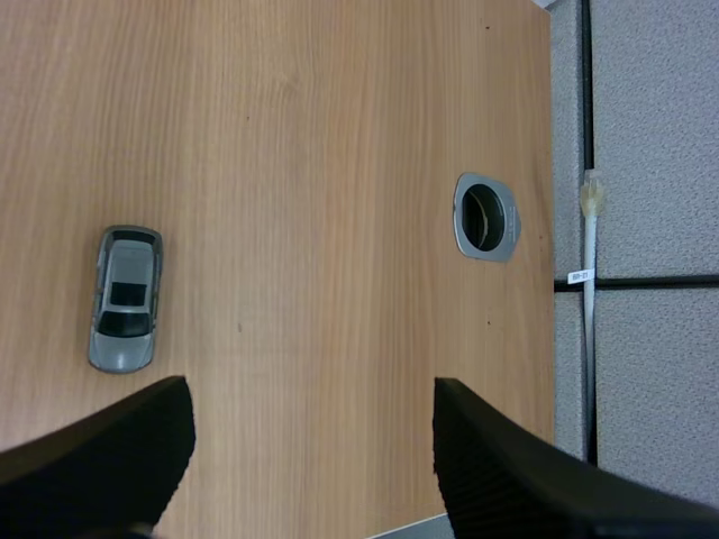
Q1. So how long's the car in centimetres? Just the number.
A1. 6.8

